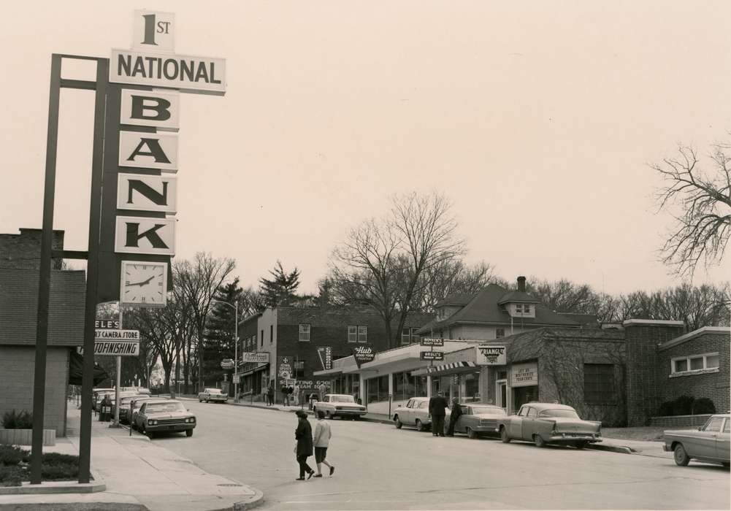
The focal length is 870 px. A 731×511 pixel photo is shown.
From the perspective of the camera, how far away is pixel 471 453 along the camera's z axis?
23.5 meters

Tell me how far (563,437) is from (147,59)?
16.5 meters

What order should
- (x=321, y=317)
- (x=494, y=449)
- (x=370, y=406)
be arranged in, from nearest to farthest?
1. (x=494, y=449)
2. (x=370, y=406)
3. (x=321, y=317)

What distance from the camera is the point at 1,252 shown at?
30672 mm

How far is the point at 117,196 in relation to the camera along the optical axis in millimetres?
15508

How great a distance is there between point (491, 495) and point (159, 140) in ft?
28.2

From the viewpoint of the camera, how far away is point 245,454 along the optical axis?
23.9 meters

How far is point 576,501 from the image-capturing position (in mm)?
13820

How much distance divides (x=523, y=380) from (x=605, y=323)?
8212 mm

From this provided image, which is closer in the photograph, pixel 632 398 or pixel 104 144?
pixel 104 144

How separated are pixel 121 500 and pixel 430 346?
96.8 feet

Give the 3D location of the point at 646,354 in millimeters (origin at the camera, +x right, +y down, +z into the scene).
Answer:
(11536, 4060, 35594)

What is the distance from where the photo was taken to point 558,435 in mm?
25703

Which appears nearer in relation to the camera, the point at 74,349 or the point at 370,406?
the point at 74,349

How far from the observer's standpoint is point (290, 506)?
14.0 m

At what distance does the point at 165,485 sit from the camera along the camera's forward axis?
16.2 metres

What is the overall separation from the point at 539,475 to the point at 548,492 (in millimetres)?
2858

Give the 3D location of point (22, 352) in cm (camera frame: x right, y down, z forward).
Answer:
(-1045, 297, 2642)

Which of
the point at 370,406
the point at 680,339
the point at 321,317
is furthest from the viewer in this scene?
the point at 321,317

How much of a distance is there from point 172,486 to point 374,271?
45.8m

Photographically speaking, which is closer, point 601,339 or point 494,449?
point 494,449

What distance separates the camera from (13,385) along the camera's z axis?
2609 cm

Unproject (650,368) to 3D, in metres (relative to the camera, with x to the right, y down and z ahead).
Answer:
(11.69, 4.63, 35.59)
